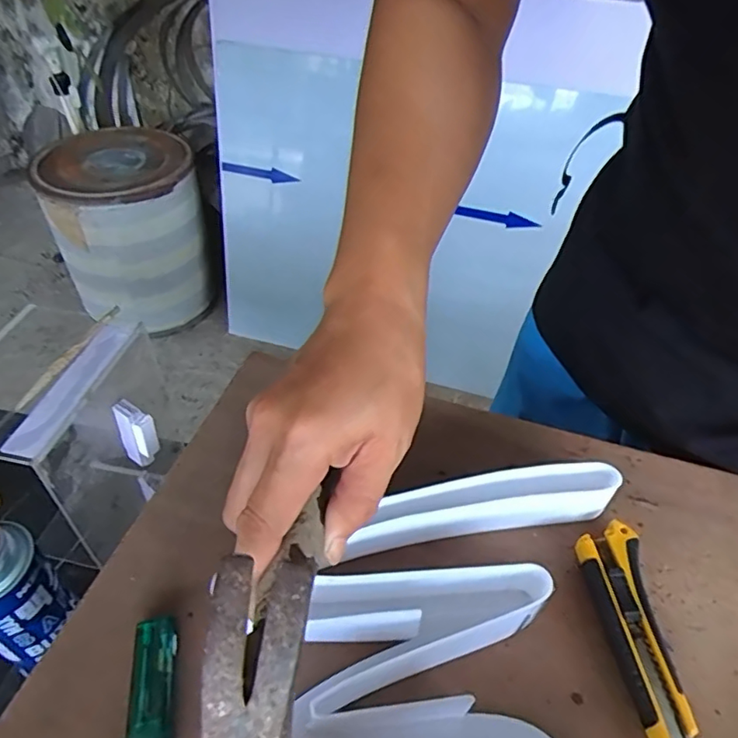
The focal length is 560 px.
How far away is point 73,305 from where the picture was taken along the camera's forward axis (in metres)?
1.678

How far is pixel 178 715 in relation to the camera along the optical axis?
0.314 metres

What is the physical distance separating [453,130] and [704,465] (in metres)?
0.328

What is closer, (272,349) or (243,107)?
(243,107)

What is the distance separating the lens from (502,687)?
1.105ft

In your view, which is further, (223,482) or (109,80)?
(109,80)

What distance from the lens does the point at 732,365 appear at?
410mm

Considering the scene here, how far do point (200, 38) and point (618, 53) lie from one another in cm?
127.4

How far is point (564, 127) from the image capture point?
113.6cm

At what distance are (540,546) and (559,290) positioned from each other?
0.867 ft

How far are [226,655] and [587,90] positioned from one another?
4.014ft

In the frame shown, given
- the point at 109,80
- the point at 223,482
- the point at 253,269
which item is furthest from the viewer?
the point at 109,80

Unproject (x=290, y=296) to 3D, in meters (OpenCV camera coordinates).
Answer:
(-0.234, -0.215, 1.669)

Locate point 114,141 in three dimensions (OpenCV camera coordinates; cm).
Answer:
(-68.0, -60.7, 150.3)

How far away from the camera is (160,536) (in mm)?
390

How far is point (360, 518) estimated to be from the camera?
27.7cm

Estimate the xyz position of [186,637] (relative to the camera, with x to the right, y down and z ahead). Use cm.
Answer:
(-11.2, 16.4, 34.4)

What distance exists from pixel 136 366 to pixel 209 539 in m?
0.191

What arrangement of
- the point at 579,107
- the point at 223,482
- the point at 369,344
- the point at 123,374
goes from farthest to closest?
the point at 579,107 → the point at 123,374 → the point at 223,482 → the point at 369,344

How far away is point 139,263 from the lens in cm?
145.6

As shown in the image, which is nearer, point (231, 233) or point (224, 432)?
point (224, 432)

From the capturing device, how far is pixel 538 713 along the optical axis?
32.8cm

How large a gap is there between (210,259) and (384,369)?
1472mm
